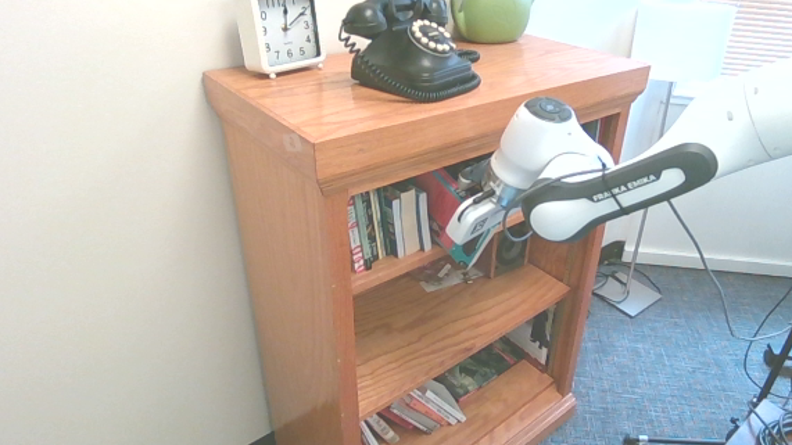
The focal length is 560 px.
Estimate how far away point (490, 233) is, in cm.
101.2
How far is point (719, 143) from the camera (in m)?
0.647
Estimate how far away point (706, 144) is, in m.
0.649
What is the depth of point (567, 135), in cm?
79.5
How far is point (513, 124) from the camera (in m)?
0.817
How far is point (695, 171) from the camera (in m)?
0.654
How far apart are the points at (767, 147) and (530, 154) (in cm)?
29.9
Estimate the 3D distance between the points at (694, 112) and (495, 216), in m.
0.364
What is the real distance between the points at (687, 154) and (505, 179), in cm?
28.3
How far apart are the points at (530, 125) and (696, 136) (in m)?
0.224
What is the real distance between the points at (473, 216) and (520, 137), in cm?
14.8
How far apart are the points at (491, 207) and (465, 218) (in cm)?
4.7
